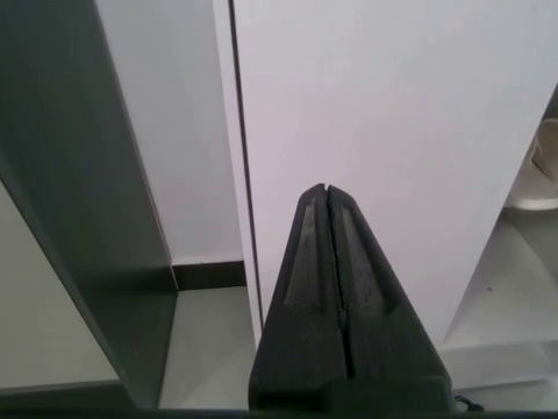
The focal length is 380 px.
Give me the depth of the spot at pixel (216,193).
57.4 cm
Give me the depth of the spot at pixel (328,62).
22.7 cm
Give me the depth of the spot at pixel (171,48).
44.5 cm
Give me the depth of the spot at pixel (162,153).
52.7 cm
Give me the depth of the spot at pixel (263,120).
24.8 cm
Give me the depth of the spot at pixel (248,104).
24.0 cm
